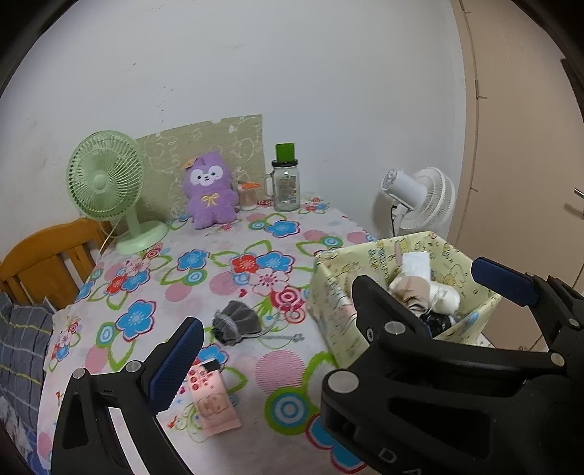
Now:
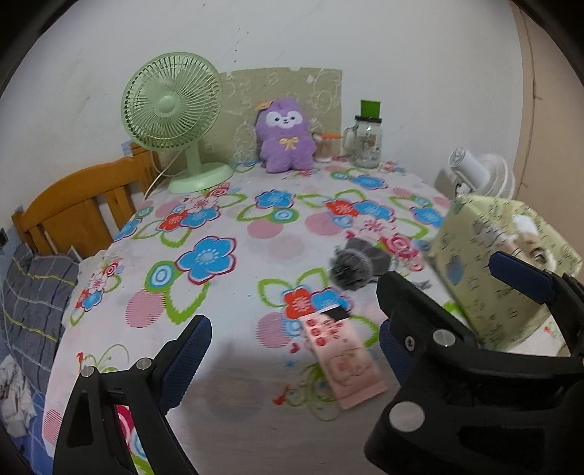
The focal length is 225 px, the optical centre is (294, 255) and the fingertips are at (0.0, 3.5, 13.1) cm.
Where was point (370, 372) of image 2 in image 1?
[228, 411]
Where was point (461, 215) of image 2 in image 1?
[318, 275]
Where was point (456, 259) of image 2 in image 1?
[322, 314]
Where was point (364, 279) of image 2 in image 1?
[233, 338]
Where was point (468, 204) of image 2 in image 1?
[322, 264]
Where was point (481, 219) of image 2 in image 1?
[329, 280]
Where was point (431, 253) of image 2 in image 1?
[308, 306]
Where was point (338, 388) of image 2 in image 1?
[204, 420]
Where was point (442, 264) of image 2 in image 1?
[317, 317]
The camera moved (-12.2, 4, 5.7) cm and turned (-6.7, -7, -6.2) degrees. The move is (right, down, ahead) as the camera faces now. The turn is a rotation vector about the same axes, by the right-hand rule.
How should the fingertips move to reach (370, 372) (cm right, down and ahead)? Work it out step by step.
Same point in image 1: (228, 411)
Lens distortion: too large to triangulate
Depth by eye ≈ 15.6 cm
Right of the camera ≈ 6.1 cm
Down from the camera ≈ 9.4 cm
From the fingertips = (right, down, depth) − fingertips = (6.1, 9.4, 15.6) − (0.0, 3.5, 13.1) = (6.1, 5.9, 2.5) cm
Between the fingers? no
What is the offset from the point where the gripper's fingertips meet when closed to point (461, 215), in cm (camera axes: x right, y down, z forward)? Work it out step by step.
Same point in image 1: (318, 275)
Lens distortion: too large to triangulate
Depth by eye ≈ 18.7 cm
Right of the camera ≈ 17.6 cm
Down from the camera ≈ -4.2 cm
From the fingertips = (right, down, depth) − fingertips = (17.6, -4.2, 18.7) − (0.0, 3.5, 13.1) = (17.6, -7.7, 5.6) cm
Between the fingers? no
